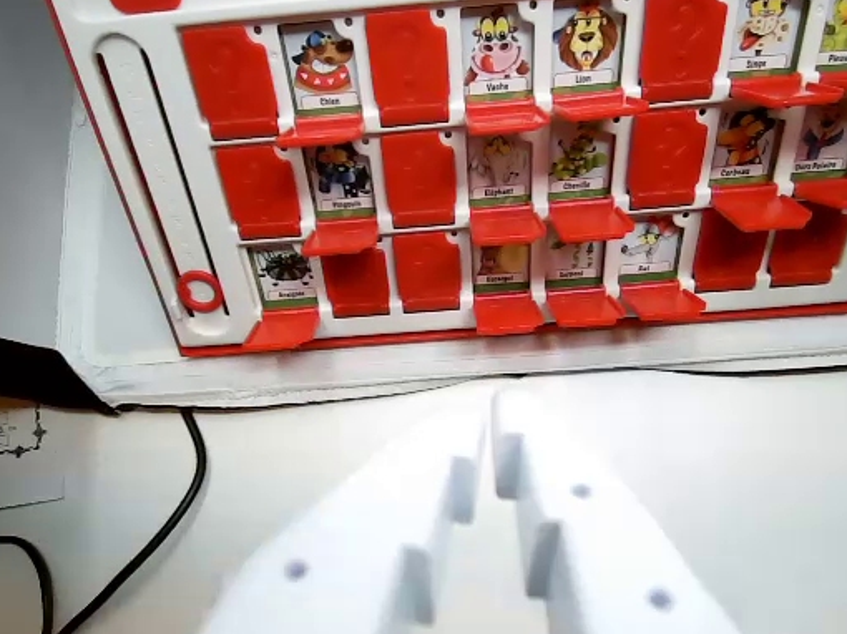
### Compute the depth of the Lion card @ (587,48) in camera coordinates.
20.8 cm.

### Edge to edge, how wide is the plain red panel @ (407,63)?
2.8 cm.

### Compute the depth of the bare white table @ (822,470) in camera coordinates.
26.1 cm.

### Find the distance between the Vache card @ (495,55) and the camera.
20.9 cm.

